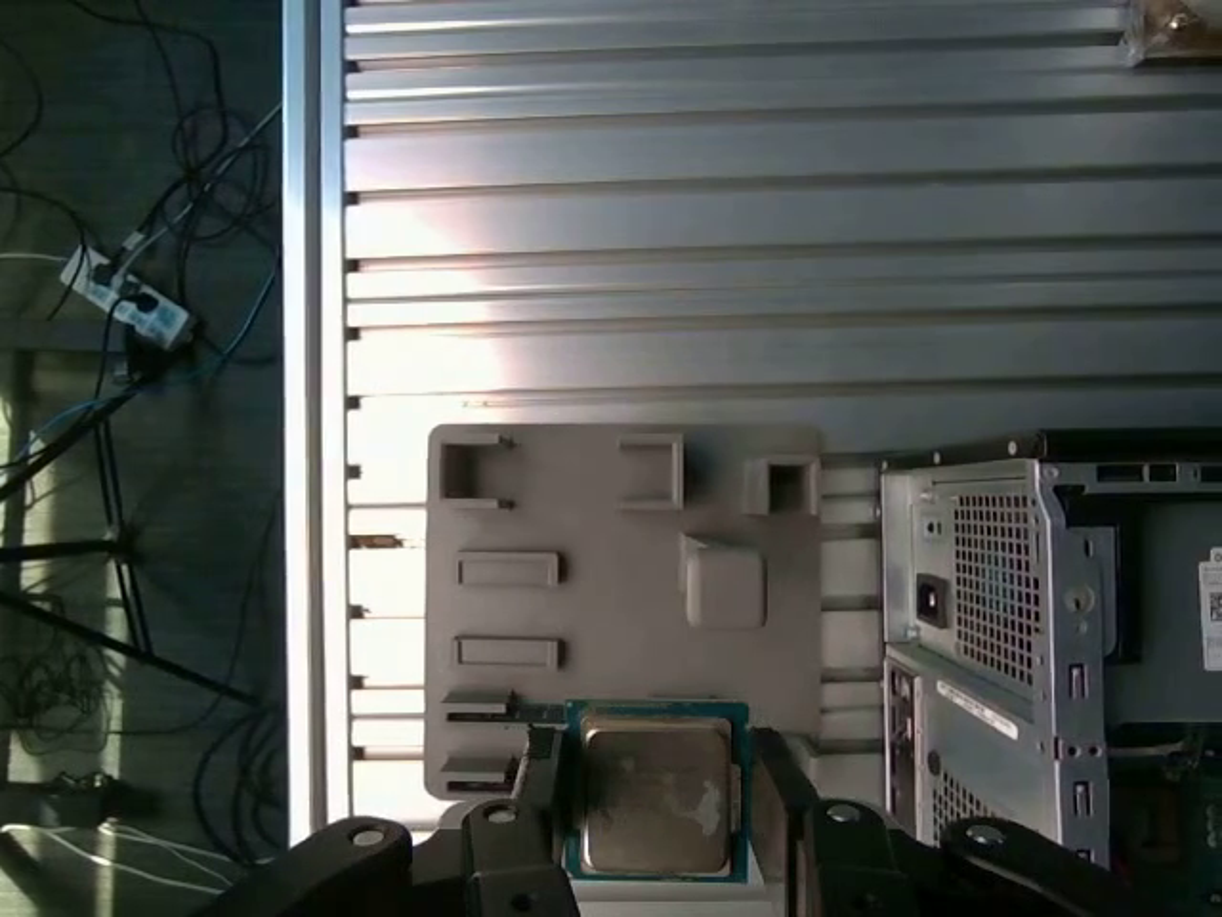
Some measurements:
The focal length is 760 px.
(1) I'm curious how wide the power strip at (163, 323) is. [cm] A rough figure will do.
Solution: 8 cm
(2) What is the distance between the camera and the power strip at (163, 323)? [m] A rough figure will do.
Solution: 1.27 m
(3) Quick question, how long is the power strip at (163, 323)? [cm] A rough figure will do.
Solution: 25 cm
